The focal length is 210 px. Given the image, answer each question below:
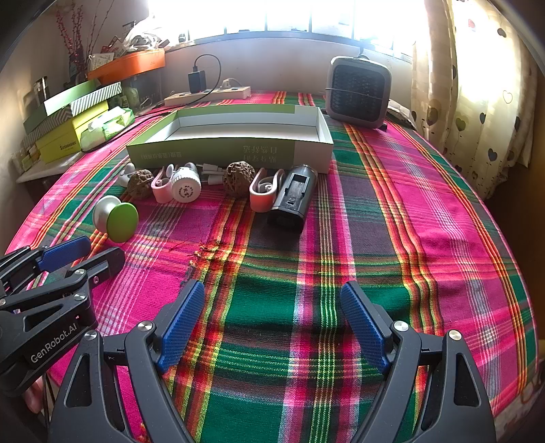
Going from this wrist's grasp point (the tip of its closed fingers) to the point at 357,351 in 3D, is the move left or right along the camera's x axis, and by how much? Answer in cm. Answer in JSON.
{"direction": "right", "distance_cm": 4.6}

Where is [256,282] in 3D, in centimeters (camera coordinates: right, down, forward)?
(-0.9, 3.2, 12.4)

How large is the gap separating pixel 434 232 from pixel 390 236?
0.052 metres

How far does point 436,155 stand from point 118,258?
0.489m

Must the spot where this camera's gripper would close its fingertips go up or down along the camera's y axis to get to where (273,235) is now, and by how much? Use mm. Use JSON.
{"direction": "up", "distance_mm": 32}

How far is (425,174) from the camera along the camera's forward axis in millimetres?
227

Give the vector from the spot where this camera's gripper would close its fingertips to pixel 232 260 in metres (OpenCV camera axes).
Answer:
(-0.026, -0.016, 0.006)

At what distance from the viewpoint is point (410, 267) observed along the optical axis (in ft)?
0.420

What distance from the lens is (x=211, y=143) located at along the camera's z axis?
0.193 metres

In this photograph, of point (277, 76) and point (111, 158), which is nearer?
point (111, 158)

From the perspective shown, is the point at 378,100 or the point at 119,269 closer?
the point at 119,269

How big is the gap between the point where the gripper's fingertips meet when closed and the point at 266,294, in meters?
0.012

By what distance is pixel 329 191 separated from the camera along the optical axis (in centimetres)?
18.9

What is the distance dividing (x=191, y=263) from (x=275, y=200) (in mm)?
74

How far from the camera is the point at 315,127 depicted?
29.9 cm

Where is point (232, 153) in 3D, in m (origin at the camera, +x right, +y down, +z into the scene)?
(-0.038, -0.076, 0.200)

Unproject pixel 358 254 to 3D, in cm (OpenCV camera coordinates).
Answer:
(6.2, 1.8, 13.9)

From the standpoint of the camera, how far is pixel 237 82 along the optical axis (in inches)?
20.60

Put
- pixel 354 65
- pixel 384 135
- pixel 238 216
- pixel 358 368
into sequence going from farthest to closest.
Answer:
pixel 384 135 > pixel 354 65 > pixel 238 216 > pixel 358 368

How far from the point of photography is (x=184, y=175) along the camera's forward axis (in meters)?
0.159

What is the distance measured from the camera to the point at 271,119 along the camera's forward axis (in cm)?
30.0

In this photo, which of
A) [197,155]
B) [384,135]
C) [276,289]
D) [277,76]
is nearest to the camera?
[276,289]

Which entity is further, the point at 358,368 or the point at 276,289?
the point at 276,289

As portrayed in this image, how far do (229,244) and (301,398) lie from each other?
10.8 centimetres

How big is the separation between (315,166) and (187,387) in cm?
20.8

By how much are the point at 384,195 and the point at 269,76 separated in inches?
23.21

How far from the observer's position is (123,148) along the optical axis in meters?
0.285
